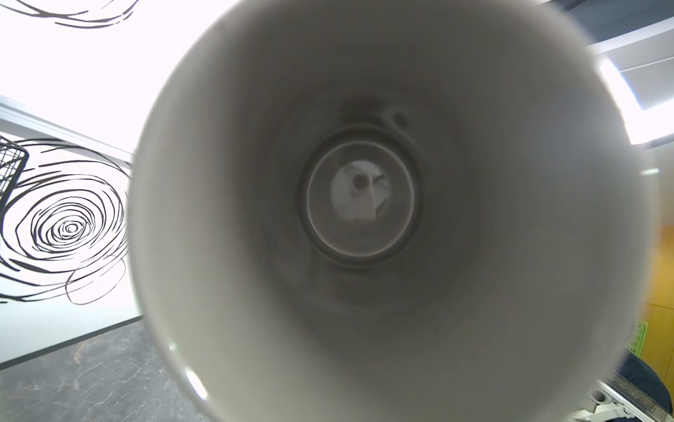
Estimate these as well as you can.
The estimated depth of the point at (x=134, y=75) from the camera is 48.7 centimeters.
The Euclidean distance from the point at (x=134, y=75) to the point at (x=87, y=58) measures 7.8 centimeters.
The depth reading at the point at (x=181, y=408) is 48.8 centimeters.
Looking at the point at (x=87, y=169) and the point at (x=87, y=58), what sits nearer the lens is the point at (x=87, y=58).
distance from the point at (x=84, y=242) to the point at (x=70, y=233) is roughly 3.4 centimeters
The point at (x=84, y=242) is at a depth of 51.7 centimeters.
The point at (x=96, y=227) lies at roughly 53.1 centimeters from the camera.
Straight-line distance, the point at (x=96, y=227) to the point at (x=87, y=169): 13.1 centimeters.
